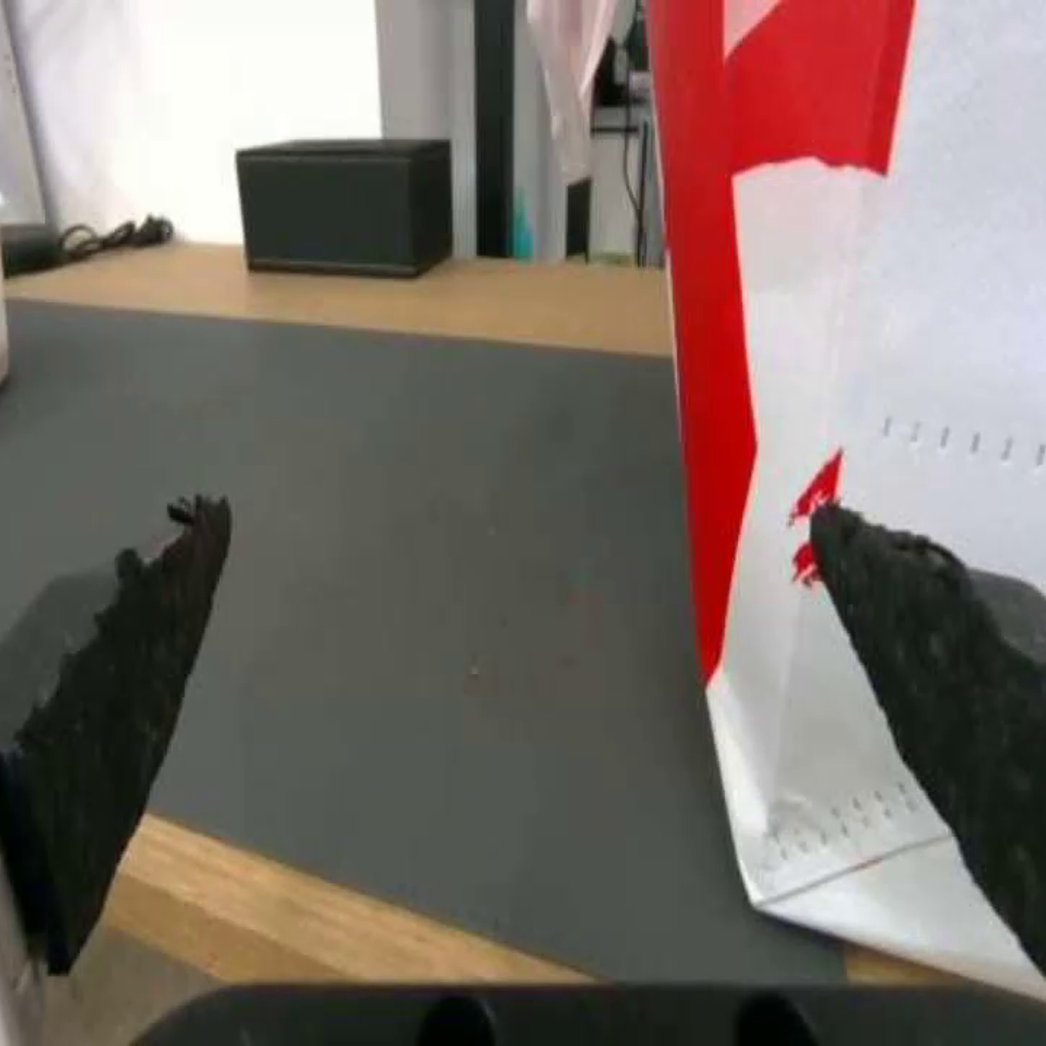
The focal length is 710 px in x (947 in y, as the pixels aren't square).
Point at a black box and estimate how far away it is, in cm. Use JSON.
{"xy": [363, 208], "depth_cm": 72.2}
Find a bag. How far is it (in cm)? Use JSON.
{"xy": [911, 191], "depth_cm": 13.7}
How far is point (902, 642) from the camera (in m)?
0.102
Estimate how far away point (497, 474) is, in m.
0.385
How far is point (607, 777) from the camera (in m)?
0.224
